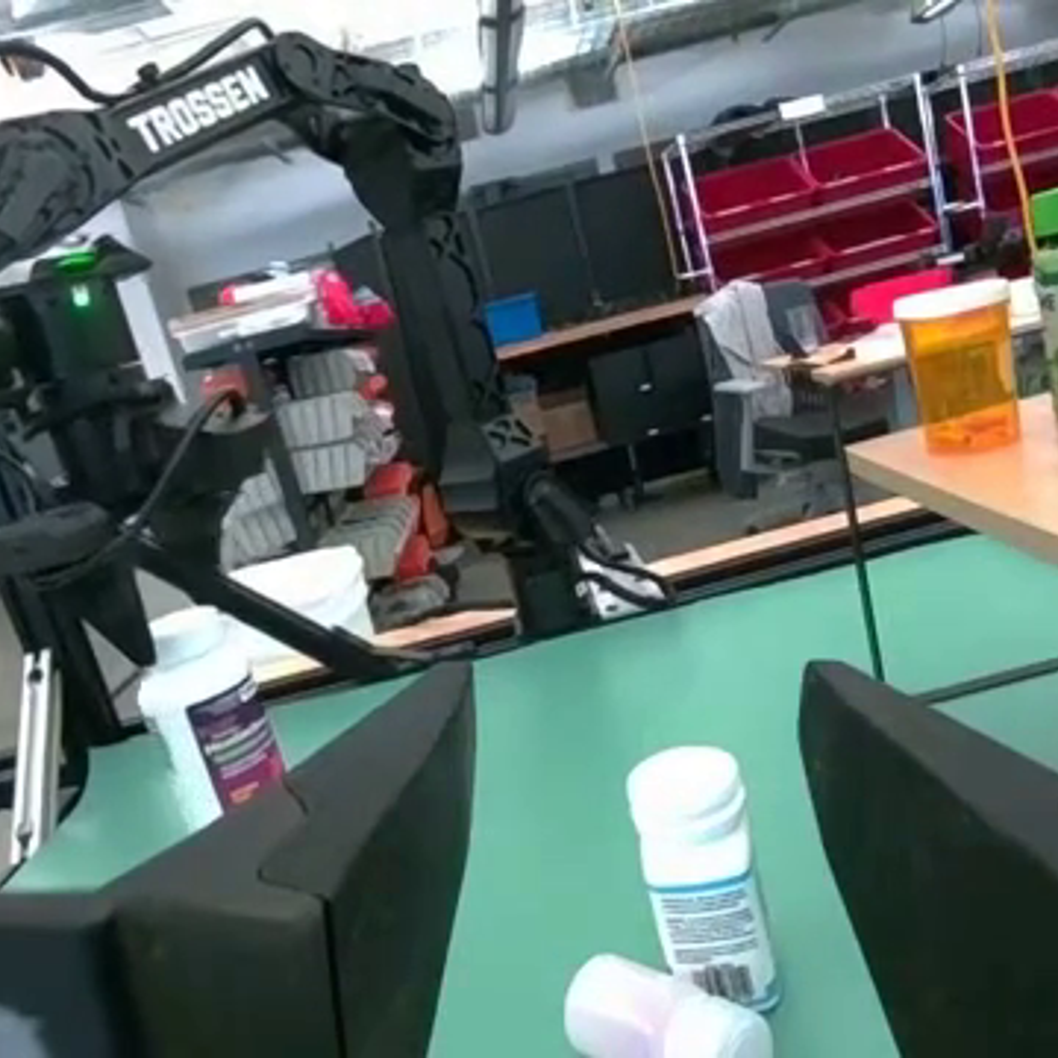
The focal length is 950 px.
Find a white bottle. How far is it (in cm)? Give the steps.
Pixel: (689, 797)
Opposite edges: (651, 891), (752, 873)
Apparent span = √((752 - 651)² + (891 - 873)²) = 103 px
Actual span ≈ 3.4 cm
Depth = focal length · actual span / apparent span = 950 · 3.4 / 103 = 31.4 cm
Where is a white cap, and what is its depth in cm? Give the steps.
Pixel: (642, 1015)
Opposite edges: (565, 1006), (739, 1006)
Apparent span = 739 - 565 = 174 px
Actual span ≈ 5.9 cm
Depth = focal length · actual span / apparent span = 950 · 5.9 / 174 = 32.2 cm
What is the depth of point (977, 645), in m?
0.551
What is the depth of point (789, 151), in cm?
406.2
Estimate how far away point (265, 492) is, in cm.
266.6
